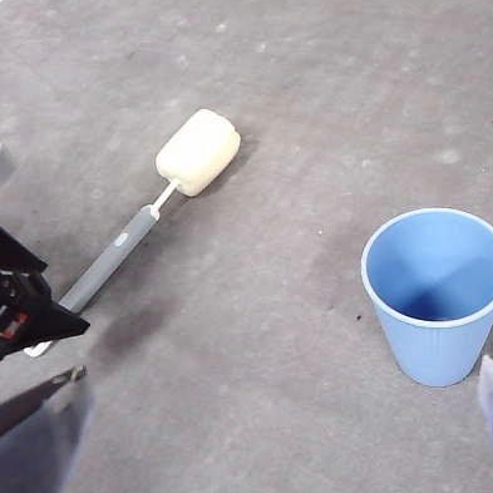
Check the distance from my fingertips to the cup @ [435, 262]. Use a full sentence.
The gap from the gripper tips to the cup @ [435, 262] is around 25.2 cm.
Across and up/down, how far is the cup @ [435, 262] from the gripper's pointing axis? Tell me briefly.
It's 9.4 cm to the right and 5.3 cm down.
